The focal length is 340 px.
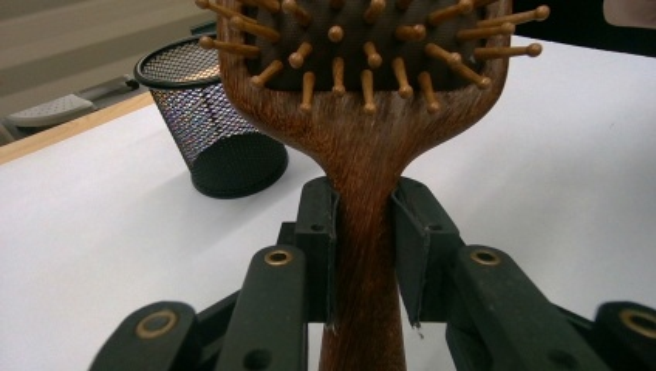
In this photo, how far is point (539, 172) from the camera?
25.3 centimetres

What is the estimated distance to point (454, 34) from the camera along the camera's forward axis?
8.1 cm

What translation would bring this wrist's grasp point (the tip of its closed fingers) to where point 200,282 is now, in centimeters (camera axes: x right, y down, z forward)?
(-8.9, 5.2, 9.4)

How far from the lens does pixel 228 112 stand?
0.217m

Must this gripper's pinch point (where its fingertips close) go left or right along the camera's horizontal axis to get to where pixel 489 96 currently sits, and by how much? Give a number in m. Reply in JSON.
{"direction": "right", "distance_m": 0.031}

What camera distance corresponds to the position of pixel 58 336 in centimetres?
18.8

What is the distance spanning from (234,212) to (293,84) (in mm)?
185

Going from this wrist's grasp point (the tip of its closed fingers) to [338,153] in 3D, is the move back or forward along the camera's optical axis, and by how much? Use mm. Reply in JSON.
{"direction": "back", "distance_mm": 30}

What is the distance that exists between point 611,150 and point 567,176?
5.6 centimetres

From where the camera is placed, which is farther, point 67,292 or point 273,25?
point 67,292

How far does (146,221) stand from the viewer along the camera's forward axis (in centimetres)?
25.2

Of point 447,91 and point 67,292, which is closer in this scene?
point 447,91

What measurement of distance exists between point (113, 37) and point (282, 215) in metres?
1.319

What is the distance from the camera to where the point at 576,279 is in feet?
0.609

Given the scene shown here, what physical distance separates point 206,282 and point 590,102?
1.216ft

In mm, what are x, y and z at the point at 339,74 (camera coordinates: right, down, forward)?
(3, -26, 78)

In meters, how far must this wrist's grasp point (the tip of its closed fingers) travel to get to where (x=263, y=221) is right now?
0.140

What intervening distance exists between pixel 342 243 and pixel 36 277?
24.5cm

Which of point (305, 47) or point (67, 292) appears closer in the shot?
point (305, 47)

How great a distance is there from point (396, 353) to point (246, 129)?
182 mm

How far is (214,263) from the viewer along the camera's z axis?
21.7 centimetres

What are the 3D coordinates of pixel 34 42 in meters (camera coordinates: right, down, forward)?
(-0.930, -0.454, 1.057)

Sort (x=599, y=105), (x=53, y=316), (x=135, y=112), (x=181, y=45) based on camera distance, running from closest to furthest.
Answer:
(x=53, y=316) < (x=181, y=45) < (x=599, y=105) < (x=135, y=112)

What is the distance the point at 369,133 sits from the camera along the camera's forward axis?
83 mm

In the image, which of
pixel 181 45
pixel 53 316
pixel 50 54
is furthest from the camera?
pixel 50 54

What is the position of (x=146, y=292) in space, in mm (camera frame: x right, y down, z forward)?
(-112, 66, 205)

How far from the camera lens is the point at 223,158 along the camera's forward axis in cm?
24.0
